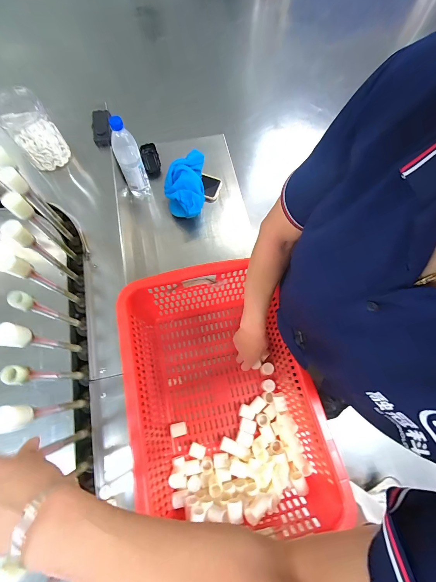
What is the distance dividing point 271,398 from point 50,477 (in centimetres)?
51.0

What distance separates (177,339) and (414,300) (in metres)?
0.593

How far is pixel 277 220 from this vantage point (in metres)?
0.406

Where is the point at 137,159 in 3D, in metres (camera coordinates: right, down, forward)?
(-0.222, -0.361, 0.713)

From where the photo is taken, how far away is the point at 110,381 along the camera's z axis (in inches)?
20.32

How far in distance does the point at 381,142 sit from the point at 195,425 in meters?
0.644

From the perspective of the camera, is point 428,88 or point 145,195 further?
point 145,195

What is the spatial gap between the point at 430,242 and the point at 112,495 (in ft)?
1.905

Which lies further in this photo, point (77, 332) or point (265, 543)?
point (77, 332)

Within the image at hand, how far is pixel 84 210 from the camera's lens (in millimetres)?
718

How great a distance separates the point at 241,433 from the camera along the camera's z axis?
2.020 ft

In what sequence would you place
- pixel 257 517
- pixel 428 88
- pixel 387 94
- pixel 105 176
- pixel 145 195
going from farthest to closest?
pixel 145 195, pixel 105 176, pixel 257 517, pixel 387 94, pixel 428 88

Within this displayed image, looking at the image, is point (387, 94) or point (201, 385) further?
point (201, 385)

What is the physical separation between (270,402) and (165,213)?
0.657m

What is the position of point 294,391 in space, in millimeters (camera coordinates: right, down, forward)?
(161, 212, 550)

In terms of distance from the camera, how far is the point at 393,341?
0.210 metres

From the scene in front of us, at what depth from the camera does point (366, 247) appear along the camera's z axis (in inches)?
8.57

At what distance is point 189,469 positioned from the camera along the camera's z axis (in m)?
0.581

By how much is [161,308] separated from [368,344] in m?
0.518

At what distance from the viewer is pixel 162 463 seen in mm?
541

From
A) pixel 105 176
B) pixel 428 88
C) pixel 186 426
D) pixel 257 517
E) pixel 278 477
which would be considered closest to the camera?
pixel 428 88

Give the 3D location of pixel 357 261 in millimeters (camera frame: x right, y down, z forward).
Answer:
(121, -25, 227)

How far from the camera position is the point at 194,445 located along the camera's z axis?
60.3cm
